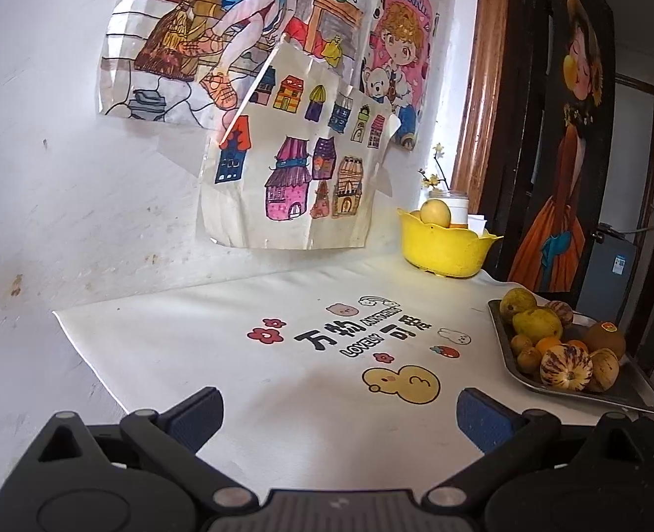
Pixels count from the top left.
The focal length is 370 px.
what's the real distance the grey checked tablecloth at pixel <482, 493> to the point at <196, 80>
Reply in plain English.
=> I don't see the grey checked tablecloth anywhere in the frame.
depth from camera for the printed tablecloth at pixel <217, 354>
Reply in plain English.
=> I'd say 267 millimetres.
Answer this for the image: the yellow basket closer to the camera than the point at <217, 352>?
=> no
